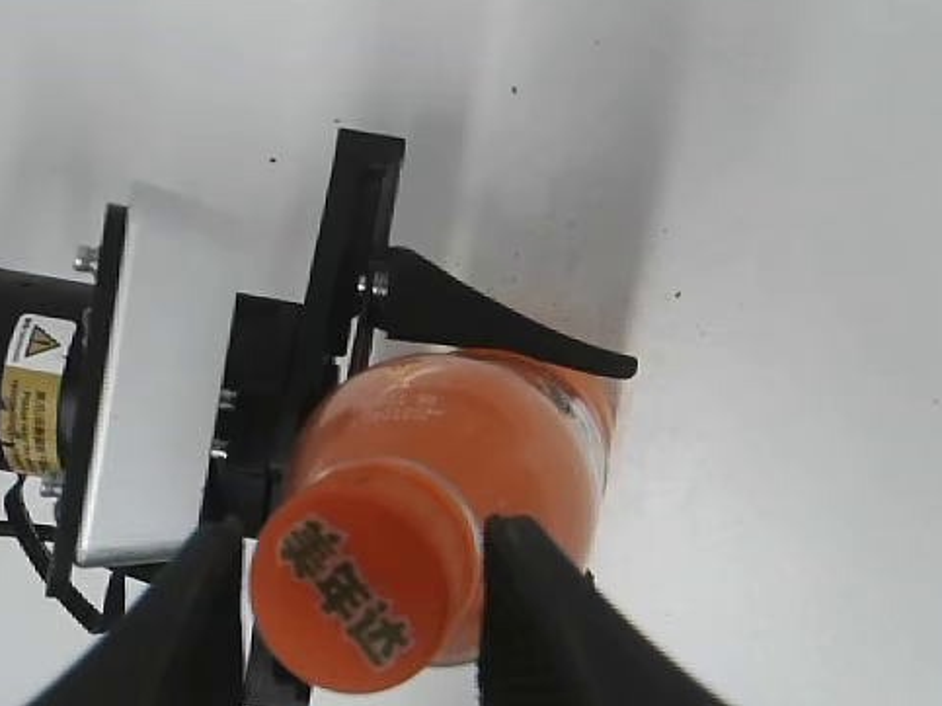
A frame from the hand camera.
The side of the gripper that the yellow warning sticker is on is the left.
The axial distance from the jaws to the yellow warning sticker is 13.0 centimetres.
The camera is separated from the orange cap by 12.5 centimetres.
